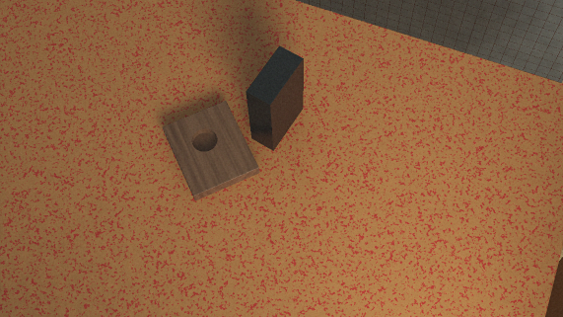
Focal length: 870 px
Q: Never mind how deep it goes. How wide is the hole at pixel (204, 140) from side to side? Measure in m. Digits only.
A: 0.03
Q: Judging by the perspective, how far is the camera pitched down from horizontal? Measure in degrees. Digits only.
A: 66
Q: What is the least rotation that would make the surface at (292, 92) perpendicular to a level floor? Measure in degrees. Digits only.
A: 0
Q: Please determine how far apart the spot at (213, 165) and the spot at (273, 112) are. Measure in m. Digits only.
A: 0.11
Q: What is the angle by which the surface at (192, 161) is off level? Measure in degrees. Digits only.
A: 0
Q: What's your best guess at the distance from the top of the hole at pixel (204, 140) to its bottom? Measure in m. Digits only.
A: 0.01
